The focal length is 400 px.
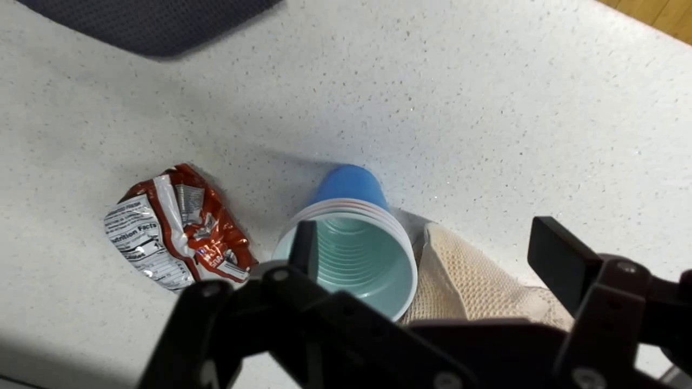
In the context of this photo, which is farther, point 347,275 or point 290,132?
point 290,132

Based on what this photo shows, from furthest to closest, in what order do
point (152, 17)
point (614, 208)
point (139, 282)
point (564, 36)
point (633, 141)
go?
point (139, 282) → point (614, 208) → point (633, 141) → point (564, 36) → point (152, 17)

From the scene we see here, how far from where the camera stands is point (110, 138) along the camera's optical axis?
36.6cm

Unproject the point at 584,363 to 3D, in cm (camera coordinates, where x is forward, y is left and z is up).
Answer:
(7.2, -4.3, -3.1)

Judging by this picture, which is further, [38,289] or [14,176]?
[38,289]

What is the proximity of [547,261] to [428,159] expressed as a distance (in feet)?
0.71

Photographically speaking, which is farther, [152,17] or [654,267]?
[654,267]

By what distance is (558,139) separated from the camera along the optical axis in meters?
0.34

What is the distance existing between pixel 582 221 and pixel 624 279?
298mm

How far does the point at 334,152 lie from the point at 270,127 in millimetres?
62

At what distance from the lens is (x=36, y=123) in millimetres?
364

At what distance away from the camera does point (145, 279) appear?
0.43m

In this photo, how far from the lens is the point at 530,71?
0.32 meters

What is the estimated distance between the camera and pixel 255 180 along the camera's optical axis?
1.228 ft

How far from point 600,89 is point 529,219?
0.12 m

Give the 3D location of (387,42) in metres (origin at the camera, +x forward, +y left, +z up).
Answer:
(0.318, -0.031, 0.122)

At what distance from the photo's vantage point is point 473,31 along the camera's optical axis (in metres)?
0.31

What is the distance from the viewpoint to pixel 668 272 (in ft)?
1.27

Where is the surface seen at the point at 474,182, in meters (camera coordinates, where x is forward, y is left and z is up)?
(0.362, -0.115, 0.011)

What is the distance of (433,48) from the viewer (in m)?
0.32

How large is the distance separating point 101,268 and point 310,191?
25.0 cm

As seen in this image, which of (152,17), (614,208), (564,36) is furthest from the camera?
(614,208)

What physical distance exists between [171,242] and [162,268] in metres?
0.03
